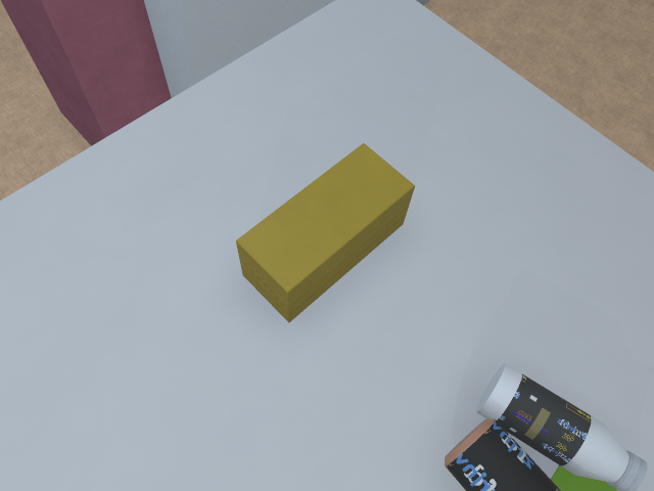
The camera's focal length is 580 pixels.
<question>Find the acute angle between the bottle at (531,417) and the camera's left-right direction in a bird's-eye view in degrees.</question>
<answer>About 33 deg</answer>
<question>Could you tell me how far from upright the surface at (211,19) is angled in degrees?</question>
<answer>About 0 deg</answer>
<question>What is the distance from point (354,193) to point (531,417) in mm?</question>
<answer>About 229 millimetres</answer>
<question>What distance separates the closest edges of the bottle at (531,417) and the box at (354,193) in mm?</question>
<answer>About 155 millimetres</answer>
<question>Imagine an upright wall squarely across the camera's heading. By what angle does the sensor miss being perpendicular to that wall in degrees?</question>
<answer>About 28 deg</answer>
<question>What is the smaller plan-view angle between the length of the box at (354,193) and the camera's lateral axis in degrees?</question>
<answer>About 44 deg</answer>
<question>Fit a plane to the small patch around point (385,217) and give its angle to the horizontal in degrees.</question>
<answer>About 89 deg</answer>
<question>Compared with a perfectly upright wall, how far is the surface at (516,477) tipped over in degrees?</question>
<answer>About 89 deg</answer>
